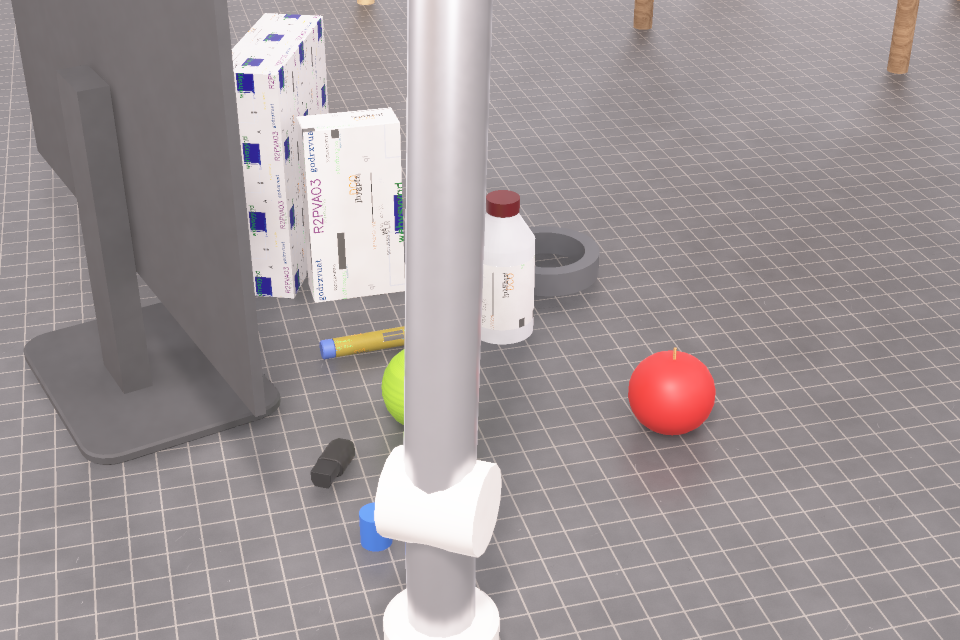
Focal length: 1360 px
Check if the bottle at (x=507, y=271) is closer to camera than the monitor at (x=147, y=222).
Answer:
no
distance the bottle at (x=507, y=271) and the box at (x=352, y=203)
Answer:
0.169m
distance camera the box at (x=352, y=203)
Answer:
1.268m
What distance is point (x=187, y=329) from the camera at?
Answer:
1.025m
